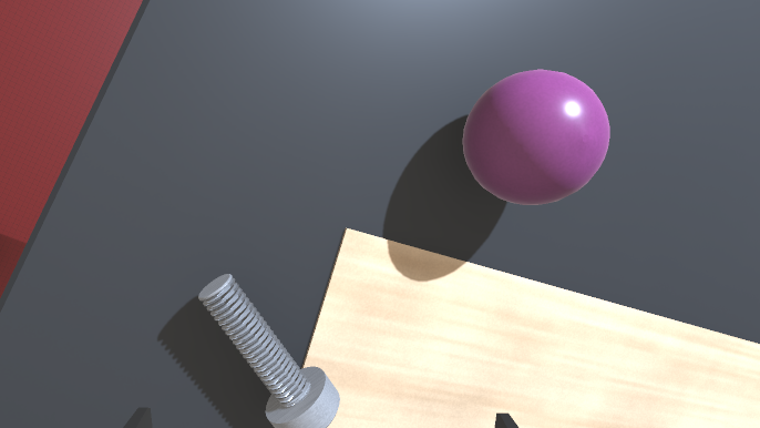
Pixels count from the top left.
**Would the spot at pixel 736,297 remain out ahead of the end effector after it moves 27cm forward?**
no

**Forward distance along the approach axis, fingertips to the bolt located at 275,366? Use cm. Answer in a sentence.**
Counting only the direction the gripper points, the bolt located at 275,366 is ahead of the jaw tips by 3cm.

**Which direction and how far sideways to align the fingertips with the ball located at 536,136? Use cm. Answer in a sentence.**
In the left-right direction, the ball located at 536,136 is displaced from the claw by 6cm right.

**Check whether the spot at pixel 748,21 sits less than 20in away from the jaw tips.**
yes

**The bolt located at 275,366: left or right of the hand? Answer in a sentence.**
In this image, the bolt located at 275,366 sits on the gripper's left.

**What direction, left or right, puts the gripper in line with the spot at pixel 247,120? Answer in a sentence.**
In the photo, the spot at pixel 247,120 is found to the left of the gripper.

